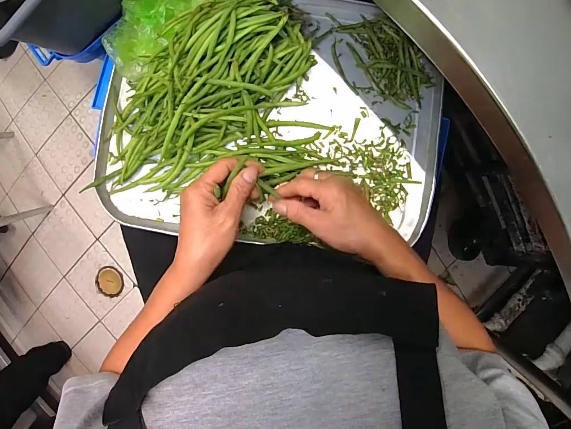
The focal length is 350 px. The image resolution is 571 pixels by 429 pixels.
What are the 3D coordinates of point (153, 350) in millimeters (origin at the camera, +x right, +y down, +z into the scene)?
(-95, 98, 224)

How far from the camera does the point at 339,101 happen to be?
44.4cm

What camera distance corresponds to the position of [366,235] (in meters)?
0.325

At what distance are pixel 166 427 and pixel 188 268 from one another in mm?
159

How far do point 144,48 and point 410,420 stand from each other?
1.673 feet

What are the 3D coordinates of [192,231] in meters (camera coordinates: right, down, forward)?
(-0.086, 0.015, 0.316)

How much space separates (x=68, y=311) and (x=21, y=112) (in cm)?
78.6

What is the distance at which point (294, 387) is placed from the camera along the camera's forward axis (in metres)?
0.192

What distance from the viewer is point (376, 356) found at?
20.3 cm

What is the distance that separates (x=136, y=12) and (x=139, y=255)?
1.285ft

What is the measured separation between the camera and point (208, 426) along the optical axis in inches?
7.01

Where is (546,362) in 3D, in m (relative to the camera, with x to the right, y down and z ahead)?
(0.720, 0.367, 0.671)

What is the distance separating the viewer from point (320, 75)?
44.2 cm

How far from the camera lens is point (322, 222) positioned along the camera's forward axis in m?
0.335

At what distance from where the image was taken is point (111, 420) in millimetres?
186

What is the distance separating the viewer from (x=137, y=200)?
1.472 feet
